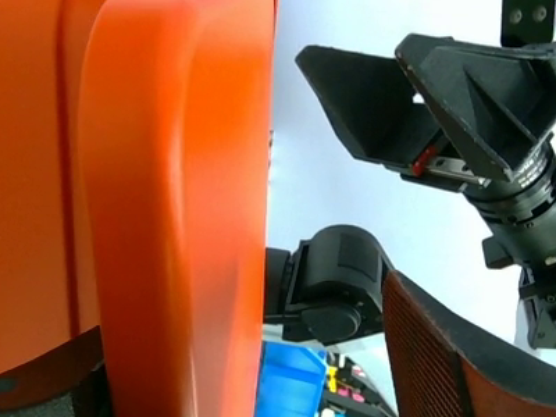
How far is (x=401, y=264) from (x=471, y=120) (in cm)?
54.9

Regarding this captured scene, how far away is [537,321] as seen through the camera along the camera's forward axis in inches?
14.69

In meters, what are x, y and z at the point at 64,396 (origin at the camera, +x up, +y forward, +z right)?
(-0.024, 0.069, -0.027)

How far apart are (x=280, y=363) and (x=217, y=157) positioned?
0.87m

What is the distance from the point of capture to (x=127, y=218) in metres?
0.07

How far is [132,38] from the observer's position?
0.07 metres

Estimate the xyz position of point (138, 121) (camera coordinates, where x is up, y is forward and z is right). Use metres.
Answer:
(0.011, 0.070, -0.018)

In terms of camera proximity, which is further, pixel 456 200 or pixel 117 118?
pixel 456 200

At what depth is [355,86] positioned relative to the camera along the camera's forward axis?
1.055ft

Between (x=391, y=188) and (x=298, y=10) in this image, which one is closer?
(x=298, y=10)

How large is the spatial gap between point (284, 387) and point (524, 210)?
2.250ft

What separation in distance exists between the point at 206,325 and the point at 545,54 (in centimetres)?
22.0

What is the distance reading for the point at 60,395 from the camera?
6.9 cm

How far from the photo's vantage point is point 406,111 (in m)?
0.33

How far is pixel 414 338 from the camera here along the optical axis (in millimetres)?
111

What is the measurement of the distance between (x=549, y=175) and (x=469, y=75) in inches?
4.48

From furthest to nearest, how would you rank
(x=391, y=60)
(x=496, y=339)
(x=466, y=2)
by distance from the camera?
(x=466, y=2), (x=391, y=60), (x=496, y=339)

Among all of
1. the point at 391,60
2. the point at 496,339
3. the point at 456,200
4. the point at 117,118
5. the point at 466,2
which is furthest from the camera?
the point at 456,200

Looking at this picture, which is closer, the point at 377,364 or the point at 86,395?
the point at 86,395

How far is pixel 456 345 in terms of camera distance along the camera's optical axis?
9.3 cm

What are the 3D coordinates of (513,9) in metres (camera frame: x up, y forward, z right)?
(0.124, 0.333, 0.146)

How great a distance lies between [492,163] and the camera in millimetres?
241

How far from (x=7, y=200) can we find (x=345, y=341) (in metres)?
0.34
